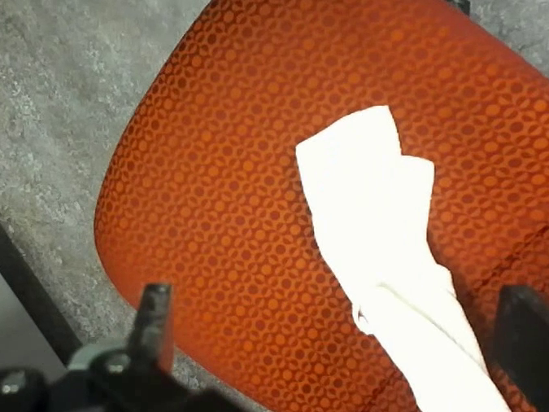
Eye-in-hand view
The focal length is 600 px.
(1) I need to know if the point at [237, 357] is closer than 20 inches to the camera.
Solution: no
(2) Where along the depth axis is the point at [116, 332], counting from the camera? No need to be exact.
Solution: 53 inches
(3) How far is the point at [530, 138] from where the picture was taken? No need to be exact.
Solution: 25 inches
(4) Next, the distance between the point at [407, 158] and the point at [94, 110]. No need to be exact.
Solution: 31 inches
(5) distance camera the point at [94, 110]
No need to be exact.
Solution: 48 inches
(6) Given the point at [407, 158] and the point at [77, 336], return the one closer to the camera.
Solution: the point at [407, 158]
